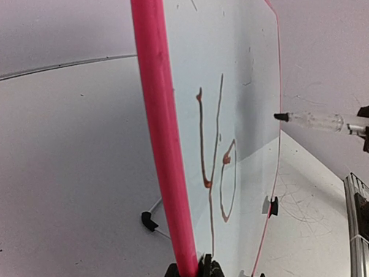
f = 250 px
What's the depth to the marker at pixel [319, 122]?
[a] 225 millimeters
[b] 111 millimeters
b
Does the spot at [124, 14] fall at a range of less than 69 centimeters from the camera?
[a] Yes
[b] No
a
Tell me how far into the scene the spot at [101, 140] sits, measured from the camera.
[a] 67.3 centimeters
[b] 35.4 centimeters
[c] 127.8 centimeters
b
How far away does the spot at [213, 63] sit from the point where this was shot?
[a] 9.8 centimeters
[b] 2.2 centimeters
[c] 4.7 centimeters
a
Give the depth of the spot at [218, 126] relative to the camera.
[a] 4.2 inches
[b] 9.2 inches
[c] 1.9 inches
a
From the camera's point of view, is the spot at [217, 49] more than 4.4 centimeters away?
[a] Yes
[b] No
a
